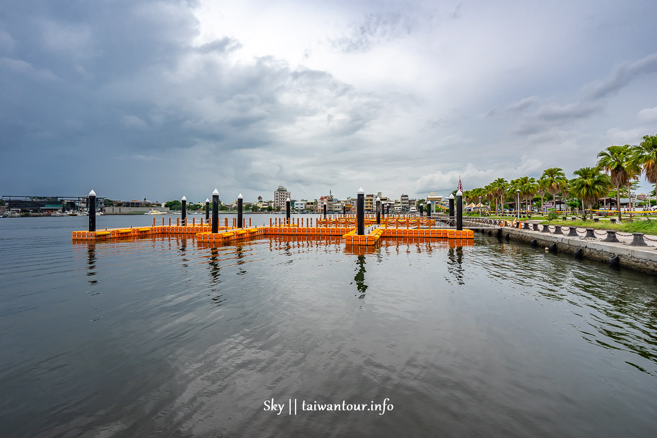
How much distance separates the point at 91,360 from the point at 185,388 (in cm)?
257

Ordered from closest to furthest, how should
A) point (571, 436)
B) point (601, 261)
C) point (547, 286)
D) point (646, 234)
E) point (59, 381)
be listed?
1. point (571, 436)
2. point (59, 381)
3. point (547, 286)
4. point (601, 261)
5. point (646, 234)

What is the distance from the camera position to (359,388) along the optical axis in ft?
16.8

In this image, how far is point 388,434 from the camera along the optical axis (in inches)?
162

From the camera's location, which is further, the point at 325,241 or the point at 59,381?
the point at 325,241

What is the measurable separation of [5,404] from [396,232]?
30.5 metres

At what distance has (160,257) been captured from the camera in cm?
1881

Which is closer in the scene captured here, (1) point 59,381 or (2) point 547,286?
(1) point 59,381

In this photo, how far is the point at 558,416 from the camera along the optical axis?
4.49m

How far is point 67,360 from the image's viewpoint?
605 cm

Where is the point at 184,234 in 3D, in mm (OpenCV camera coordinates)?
(-17103, 1785, 34844)

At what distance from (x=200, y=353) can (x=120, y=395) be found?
1.58 meters

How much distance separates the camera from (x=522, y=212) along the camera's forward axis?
223 ft

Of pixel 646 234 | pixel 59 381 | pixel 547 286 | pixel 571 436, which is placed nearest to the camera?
pixel 571 436

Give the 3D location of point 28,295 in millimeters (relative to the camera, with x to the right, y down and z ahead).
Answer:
(-10796, 2771, 10586)

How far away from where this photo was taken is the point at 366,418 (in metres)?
4.46

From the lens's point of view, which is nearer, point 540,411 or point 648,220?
point 540,411

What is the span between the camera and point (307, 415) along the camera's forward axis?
454 cm

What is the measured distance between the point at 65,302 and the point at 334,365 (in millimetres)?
9705

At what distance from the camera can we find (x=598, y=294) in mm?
11125

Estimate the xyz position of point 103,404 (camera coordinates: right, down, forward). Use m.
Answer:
(-3.63, 2.99, 4.73)

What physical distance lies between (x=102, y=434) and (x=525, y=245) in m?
31.0

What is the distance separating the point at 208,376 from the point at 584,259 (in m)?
22.6
